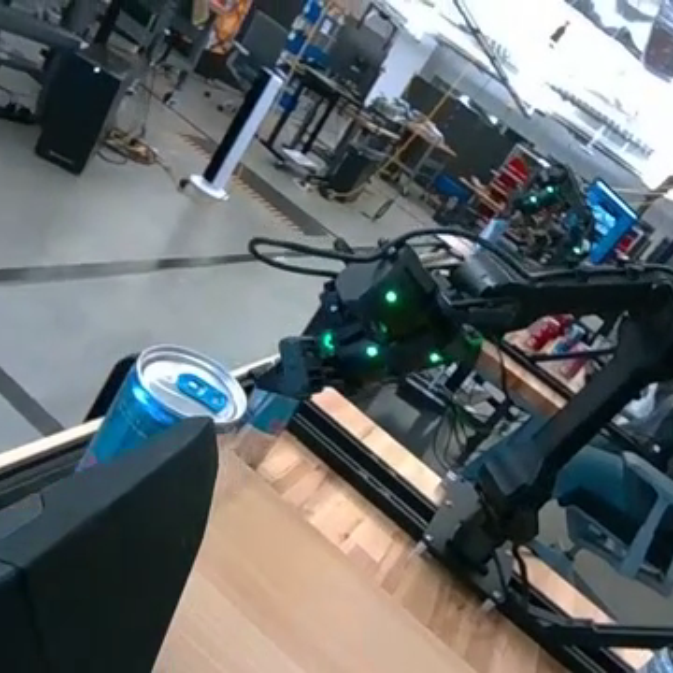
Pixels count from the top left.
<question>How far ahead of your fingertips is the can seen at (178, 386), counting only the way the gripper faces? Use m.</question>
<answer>About 0.147 metres, forward only.</answer>
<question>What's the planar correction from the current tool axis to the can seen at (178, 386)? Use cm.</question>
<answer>It's 10.5 centimetres to the left and 5.4 centimetres down in the gripper's frame.</answer>
